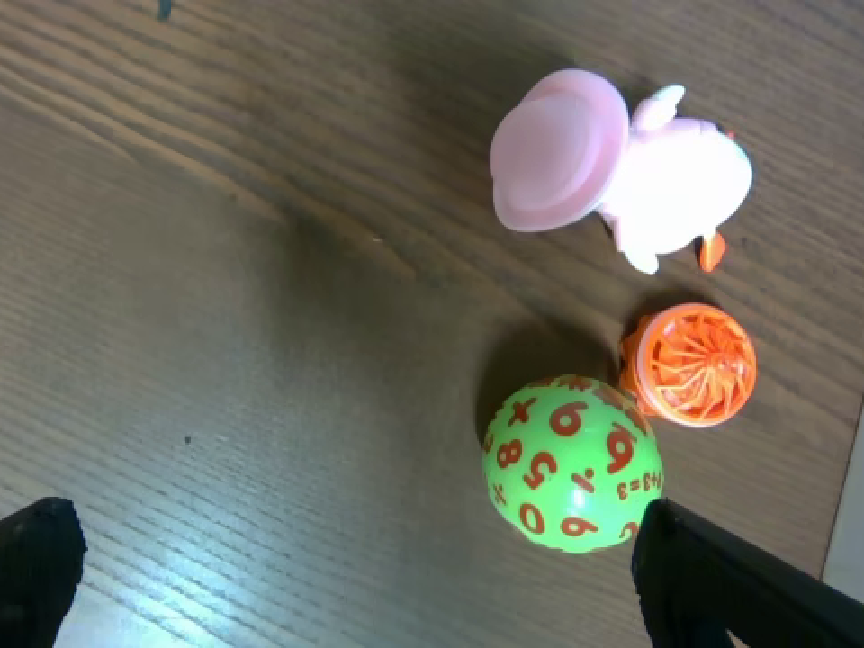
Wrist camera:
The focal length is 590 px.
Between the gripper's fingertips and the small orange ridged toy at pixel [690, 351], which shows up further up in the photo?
the small orange ridged toy at pixel [690, 351]

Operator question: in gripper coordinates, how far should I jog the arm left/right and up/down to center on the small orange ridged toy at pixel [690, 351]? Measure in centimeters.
right 14.5 cm, down 4.5 cm

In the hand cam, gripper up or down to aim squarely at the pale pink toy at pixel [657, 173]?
up

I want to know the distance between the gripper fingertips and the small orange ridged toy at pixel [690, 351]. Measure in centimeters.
around 20.9 cm

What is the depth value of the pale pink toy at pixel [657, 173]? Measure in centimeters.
around 23.5 cm

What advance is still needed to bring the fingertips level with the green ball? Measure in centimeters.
around 8.6 cm

